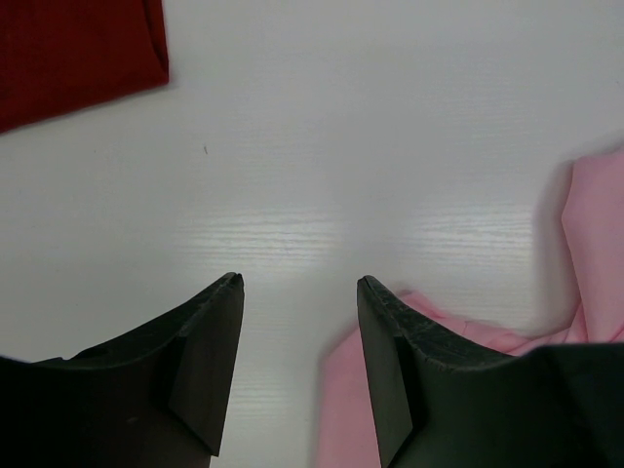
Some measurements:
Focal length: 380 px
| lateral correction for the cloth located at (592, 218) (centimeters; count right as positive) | 20.9 |
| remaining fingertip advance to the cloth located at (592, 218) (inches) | 4.1 |
